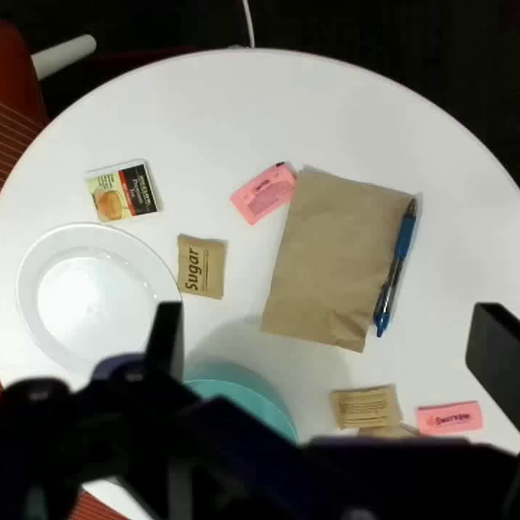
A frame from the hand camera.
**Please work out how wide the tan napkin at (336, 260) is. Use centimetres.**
10.2 centimetres

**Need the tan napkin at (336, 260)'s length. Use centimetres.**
15.5 centimetres

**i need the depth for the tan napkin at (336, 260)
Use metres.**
0.491 metres

